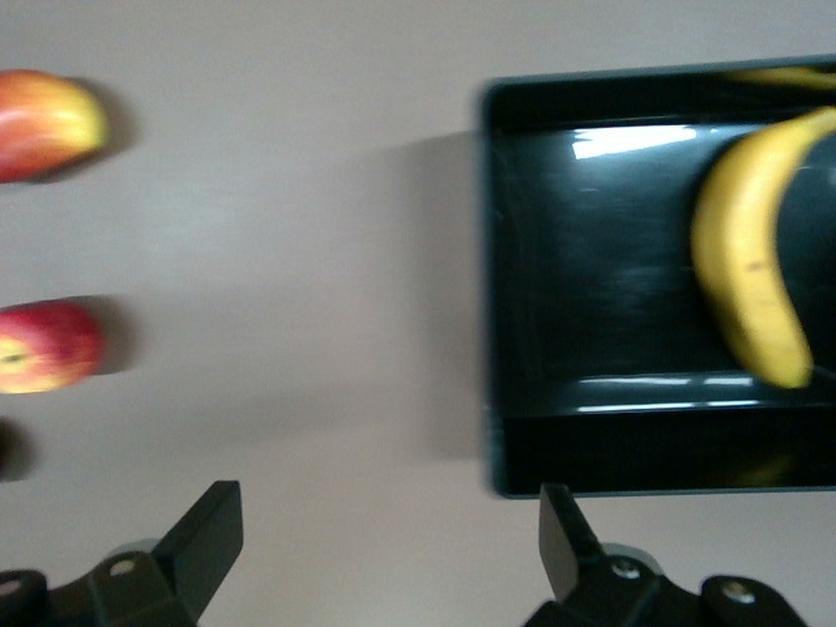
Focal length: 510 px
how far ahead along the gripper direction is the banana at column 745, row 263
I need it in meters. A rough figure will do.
0.18 m

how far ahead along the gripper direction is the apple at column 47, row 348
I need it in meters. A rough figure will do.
0.19 m

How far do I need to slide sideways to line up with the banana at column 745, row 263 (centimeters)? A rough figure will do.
22 cm right

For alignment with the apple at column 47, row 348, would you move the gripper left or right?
left

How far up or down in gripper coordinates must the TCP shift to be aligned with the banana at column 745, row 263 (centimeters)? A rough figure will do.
8 cm up

